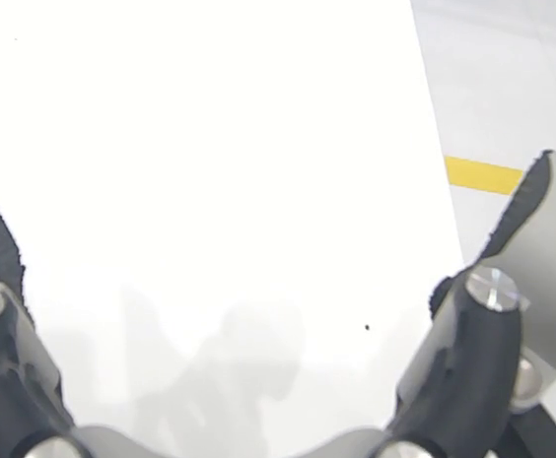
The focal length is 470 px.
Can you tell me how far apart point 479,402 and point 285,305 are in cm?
15.8

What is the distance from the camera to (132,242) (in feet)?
0.733

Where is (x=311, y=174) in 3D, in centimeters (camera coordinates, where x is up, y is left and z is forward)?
(3.0, -1.9, 26.8)

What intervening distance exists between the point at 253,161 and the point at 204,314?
9.0cm

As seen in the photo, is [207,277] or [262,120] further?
[262,120]

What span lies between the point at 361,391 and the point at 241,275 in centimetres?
7.3

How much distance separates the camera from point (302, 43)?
1.034 feet

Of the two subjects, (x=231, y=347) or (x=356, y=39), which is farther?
(x=356, y=39)

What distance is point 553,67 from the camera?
5.760 ft

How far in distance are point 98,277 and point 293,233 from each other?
98mm

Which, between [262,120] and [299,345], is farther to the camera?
[262,120]

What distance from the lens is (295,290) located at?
23.5 centimetres

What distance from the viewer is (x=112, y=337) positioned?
204 millimetres

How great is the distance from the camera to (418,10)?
1.736 meters

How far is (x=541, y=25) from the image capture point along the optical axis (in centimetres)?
188.3

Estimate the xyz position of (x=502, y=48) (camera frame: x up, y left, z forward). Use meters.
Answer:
(0.667, -0.840, 1.745)

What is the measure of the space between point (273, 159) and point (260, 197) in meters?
0.027

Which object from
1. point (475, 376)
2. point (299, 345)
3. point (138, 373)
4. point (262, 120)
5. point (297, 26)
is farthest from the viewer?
point (297, 26)

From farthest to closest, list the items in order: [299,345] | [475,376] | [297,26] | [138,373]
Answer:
[297,26] → [299,345] → [138,373] → [475,376]

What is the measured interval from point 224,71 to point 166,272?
0.136 meters

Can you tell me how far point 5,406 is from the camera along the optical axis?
68mm

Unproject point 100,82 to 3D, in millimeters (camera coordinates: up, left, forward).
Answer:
(84, 103, 258)

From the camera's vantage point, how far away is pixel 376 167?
28.2 centimetres
